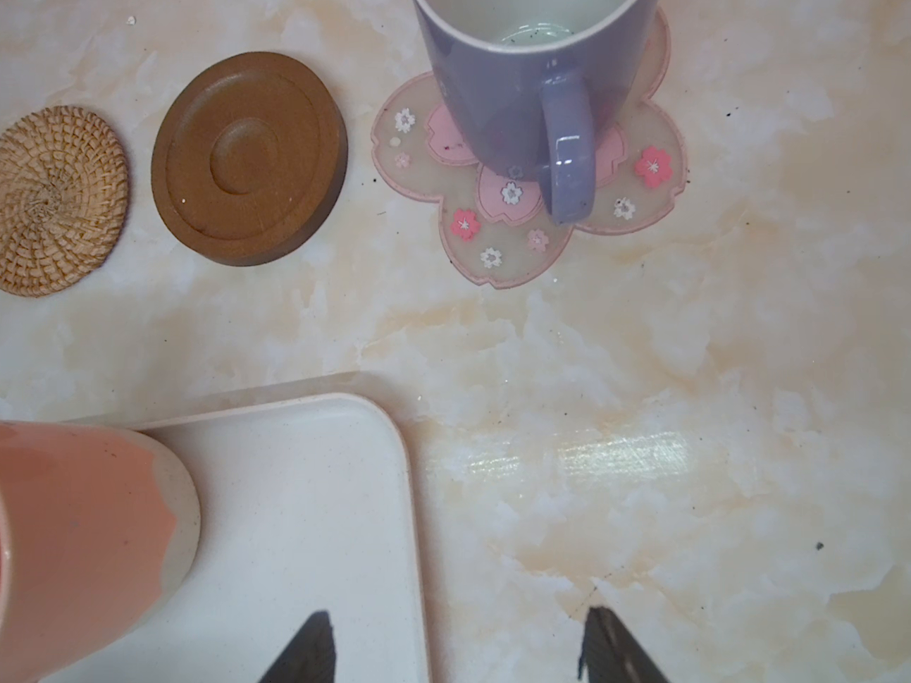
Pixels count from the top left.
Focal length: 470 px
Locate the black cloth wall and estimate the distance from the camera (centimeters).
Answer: Black cloth wall not found
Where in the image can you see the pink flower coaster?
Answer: column 654, row 163
